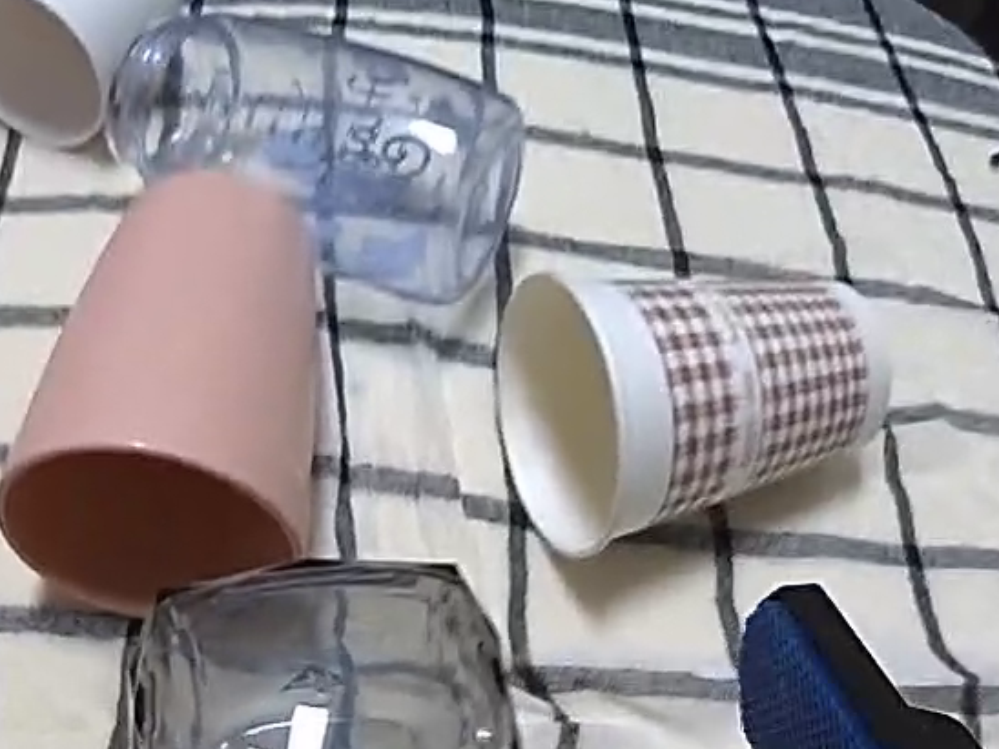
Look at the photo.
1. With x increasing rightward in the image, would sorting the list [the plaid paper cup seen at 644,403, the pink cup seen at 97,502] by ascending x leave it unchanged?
no
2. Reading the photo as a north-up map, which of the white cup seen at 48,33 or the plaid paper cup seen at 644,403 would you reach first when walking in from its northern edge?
the white cup
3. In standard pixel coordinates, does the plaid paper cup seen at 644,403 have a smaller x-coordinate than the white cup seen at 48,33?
no
